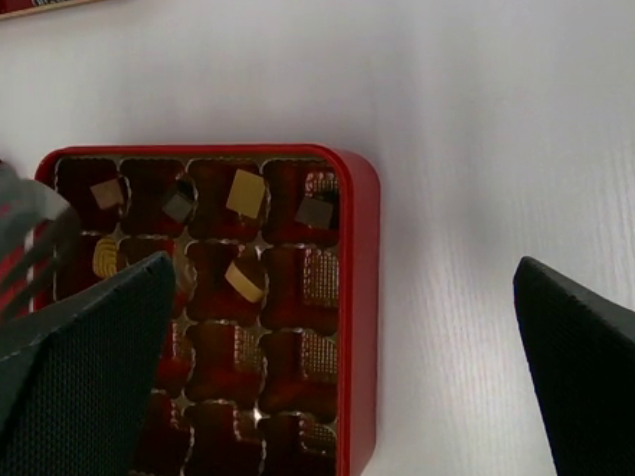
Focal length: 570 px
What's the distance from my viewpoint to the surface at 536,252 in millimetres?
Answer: 283mm from the camera.
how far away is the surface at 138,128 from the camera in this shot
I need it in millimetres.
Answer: Looks like 361mm.
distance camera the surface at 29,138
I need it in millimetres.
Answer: About 392mm.
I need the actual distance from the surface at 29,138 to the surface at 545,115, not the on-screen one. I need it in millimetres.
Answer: About 333mm.
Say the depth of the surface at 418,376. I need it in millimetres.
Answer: Looks like 310mm.
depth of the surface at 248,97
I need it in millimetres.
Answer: It's 332mm away.
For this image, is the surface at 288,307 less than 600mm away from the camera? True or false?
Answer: True
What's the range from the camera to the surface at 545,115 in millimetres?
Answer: 275mm or so.
